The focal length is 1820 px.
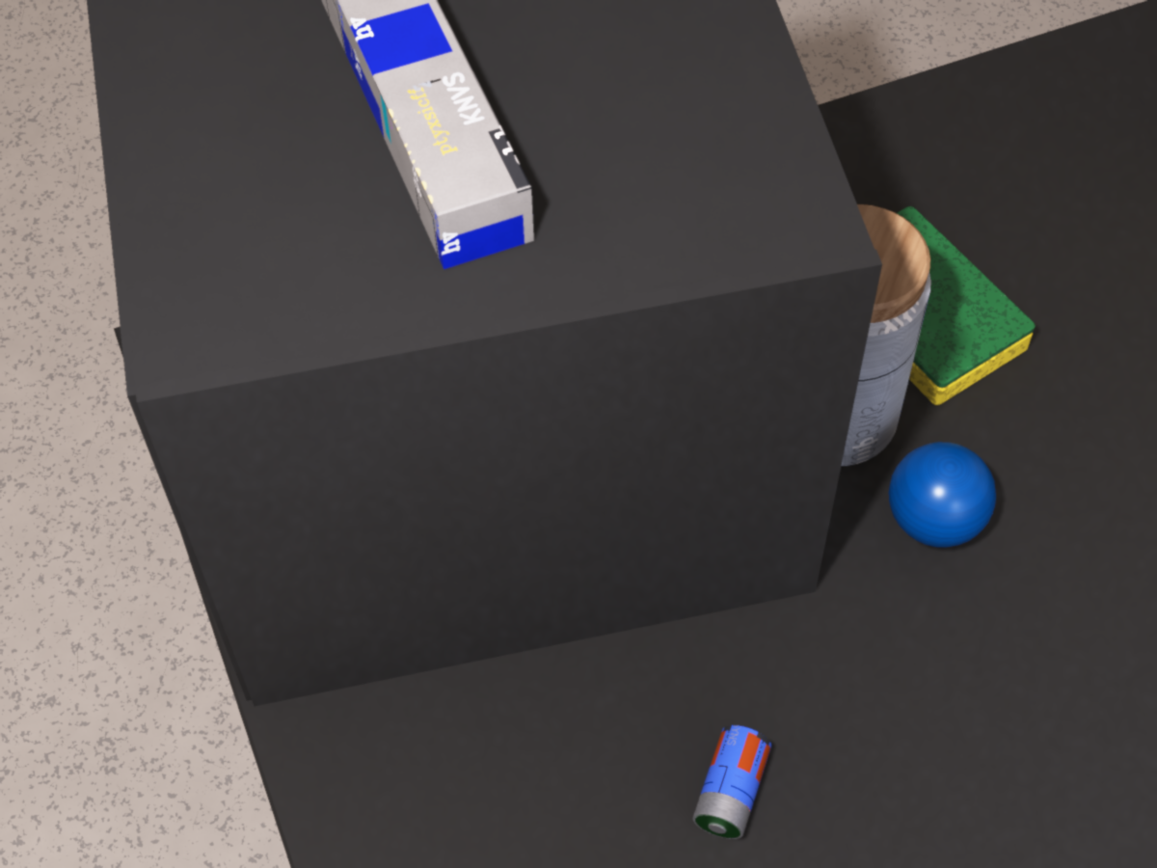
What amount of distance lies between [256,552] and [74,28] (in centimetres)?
140.8

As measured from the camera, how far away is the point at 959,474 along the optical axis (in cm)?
95.5

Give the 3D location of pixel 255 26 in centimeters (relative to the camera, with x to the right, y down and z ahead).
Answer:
(-14.6, -18.4, 82.3)

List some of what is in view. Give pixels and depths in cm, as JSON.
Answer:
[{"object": "battery", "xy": [732, 782], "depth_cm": 89.5}]

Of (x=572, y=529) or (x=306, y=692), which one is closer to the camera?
(x=572, y=529)

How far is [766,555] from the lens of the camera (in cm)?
93.4

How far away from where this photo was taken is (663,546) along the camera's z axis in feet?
2.959

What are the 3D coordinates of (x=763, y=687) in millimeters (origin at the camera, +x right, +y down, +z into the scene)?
(97, 132, 951)

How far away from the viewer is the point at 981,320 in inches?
41.30

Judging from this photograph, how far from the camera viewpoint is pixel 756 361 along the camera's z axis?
78.3cm

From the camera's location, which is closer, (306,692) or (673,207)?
(673,207)

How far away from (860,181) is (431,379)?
1.580ft

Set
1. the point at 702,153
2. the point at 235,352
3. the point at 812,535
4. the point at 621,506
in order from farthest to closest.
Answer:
the point at 812,535
the point at 621,506
the point at 702,153
the point at 235,352

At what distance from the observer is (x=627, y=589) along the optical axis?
3.057 feet

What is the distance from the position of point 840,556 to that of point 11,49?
55.22 inches

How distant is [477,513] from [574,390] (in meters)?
0.097

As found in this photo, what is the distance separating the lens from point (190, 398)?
717 millimetres

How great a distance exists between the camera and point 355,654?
3.036ft
